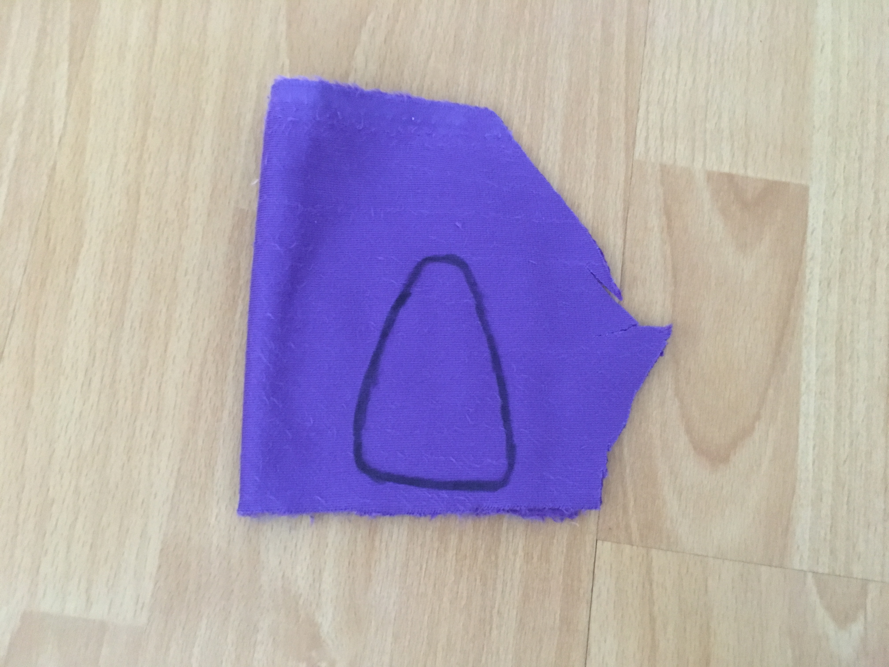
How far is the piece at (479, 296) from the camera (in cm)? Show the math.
Endpoints: (454, 103), (454, 514)
Actual size ≈ 13.4 cm
Apparent size = 514 - 103 = 411 px
Focal length ≈ 740 px
Depth = focal length · actual size / apparent size = 740 · 13.4 / 411 = 24.1 cm
